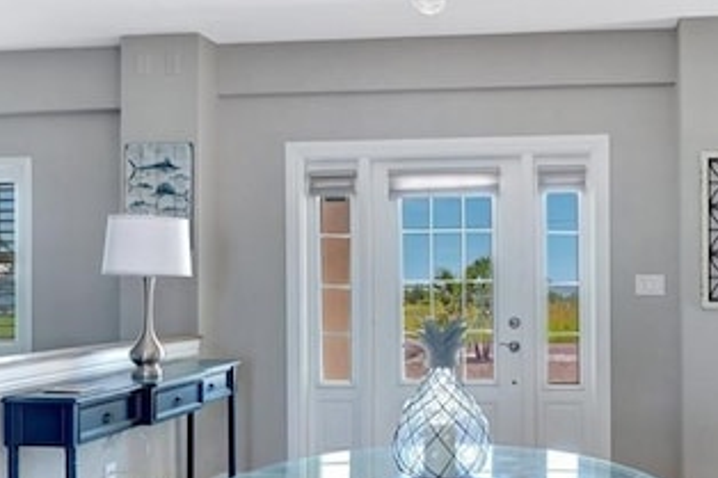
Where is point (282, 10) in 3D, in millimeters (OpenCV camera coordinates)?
(-357, -1153, 3931)

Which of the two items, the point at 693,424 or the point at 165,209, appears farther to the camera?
the point at 165,209

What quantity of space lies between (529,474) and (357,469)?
525mm

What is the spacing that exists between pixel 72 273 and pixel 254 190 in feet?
4.13

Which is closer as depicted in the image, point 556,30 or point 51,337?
point 556,30

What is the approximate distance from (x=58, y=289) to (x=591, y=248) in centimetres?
320

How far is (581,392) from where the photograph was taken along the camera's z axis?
3.89 meters

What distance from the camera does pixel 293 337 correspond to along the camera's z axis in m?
4.31

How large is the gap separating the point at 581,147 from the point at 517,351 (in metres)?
1.19

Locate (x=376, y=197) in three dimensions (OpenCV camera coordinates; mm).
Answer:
(120, -230, 4276)

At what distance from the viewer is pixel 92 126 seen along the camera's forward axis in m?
4.82

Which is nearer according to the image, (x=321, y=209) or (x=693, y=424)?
(x=693, y=424)

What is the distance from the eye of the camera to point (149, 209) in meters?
4.41

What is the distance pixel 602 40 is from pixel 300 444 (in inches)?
112

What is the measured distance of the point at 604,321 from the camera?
151 inches

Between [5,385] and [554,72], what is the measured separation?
2.96 m

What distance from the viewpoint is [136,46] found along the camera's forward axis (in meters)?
4.47

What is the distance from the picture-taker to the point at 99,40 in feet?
15.1

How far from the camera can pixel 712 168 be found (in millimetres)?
3595

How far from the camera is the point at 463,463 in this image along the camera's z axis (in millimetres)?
1778

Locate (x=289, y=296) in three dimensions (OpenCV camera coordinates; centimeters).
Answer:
(-38, 34, 434)
